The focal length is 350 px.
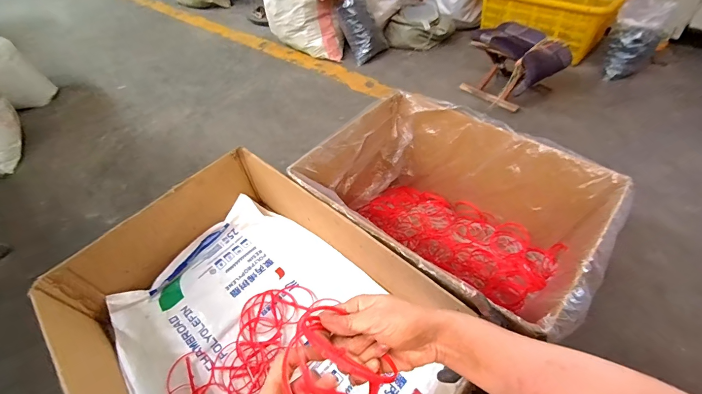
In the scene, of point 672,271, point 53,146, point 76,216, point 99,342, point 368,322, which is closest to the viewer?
point 368,322

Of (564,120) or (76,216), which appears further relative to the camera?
(564,120)

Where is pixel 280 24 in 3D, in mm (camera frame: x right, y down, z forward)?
(-347, -848, 1739)

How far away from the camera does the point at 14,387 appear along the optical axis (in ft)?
2.749

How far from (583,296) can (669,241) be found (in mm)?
632

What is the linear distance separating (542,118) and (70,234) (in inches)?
67.47

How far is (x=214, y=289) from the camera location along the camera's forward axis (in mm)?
777

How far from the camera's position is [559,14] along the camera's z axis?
154.8cm

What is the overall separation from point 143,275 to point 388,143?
69.2 cm

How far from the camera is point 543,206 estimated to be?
86.2 centimetres

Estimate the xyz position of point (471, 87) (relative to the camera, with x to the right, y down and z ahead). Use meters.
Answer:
(0.517, -0.473, 1.527)

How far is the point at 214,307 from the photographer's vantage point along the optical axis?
2.461 feet

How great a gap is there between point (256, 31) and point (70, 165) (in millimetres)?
1194

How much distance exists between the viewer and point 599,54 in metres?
1.598

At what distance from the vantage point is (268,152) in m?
1.329

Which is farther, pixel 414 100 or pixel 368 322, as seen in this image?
pixel 414 100

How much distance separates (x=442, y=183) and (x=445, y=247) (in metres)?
0.189

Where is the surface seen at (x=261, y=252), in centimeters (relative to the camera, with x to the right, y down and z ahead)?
(-20.9, 13.1, 82.9)

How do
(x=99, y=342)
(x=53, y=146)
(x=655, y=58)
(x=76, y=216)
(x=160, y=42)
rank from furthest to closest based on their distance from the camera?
(x=160, y=42) > (x=655, y=58) > (x=53, y=146) > (x=76, y=216) > (x=99, y=342)

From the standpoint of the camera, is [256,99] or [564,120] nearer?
[564,120]

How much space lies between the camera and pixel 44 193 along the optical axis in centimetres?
120.2

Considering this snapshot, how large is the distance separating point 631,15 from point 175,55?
6.776ft

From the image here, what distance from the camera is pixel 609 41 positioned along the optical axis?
5.031 ft
